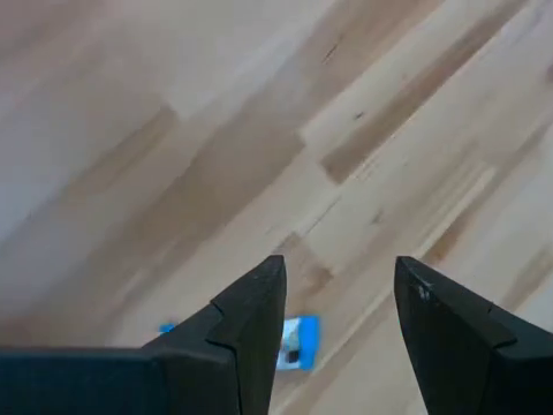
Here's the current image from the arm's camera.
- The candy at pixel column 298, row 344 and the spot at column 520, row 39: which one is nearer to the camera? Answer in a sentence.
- Of the candy at pixel column 298, row 344 and the spot at column 520, row 39, the lower depth value goes to the candy at pixel column 298, row 344.
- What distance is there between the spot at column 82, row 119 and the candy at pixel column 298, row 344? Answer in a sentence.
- The real-world distance between the spot at column 82, row 119 and the candy at pixel column 298, row 344 is approximately 17.3 cm.
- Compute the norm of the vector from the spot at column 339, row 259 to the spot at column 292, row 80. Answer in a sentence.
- The distance separating the spot at column 339, row 259 and the spot at column 292, row 80 is roughly 11.7 cm.
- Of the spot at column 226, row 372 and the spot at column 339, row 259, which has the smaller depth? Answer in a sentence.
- For the spot at column 226, row 372 versus the spot at column 339, row 259, closer to the camera is the spot at column 226, row 372.
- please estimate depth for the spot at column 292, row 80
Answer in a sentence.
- The z-distance from the camera to the spot at column 292, row 80 is 21.9 cm.
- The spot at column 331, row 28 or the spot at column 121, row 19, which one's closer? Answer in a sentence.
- From the camera's viewpoint, the closer of the spot at column 121, row 19 and the spot at column 331, row 28 is the spot at column 121, row 19.
